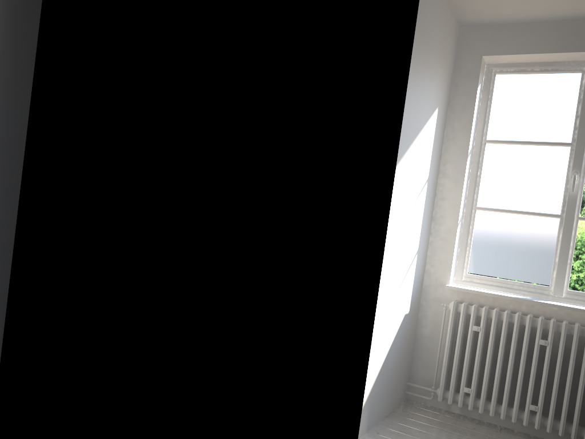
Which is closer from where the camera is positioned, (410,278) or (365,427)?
(365,427)

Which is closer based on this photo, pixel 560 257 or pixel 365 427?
pixel 365 427

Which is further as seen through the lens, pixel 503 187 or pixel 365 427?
pixel 503 187

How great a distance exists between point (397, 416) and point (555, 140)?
80.5 inches

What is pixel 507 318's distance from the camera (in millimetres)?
3091

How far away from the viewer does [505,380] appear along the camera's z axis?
127 inches

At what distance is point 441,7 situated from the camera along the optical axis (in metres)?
3.00

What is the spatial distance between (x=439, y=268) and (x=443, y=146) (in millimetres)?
836

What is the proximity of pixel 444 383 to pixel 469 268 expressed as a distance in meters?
0.82

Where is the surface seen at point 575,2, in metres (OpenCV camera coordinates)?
(1.62, -1.36, 2.90)

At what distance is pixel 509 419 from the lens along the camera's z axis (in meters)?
3.20

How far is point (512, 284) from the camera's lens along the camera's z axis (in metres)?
3.38

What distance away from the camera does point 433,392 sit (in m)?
3.35

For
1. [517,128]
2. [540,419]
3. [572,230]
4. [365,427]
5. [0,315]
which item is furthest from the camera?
[517,128]

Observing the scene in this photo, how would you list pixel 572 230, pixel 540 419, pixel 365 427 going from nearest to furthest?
1. pixel 365 427
2. pixel 540 419
3. pixel 572 230

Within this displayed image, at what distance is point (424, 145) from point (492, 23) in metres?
1.02

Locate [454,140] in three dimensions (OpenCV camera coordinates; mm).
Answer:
(1096, -670, 3427)

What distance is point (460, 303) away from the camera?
133 inches

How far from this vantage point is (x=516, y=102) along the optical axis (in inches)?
135

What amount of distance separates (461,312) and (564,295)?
668mm

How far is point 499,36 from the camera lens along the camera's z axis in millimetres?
3313

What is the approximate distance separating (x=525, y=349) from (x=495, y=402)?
0.38 metres

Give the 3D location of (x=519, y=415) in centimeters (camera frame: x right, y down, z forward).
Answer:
(138, 107, 307)
